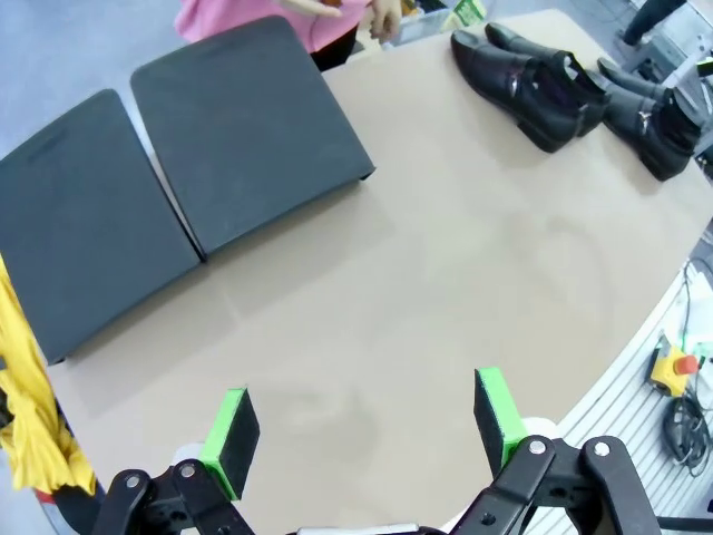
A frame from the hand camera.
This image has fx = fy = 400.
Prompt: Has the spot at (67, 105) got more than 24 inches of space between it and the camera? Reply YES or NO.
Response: YES

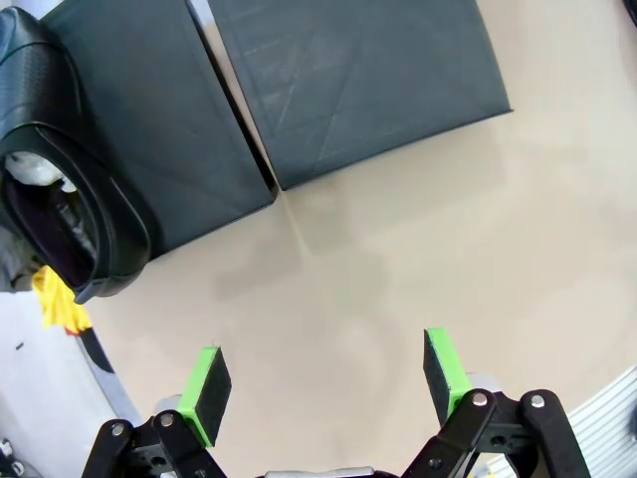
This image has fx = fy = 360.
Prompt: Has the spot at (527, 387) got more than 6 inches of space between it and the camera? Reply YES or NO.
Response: YES

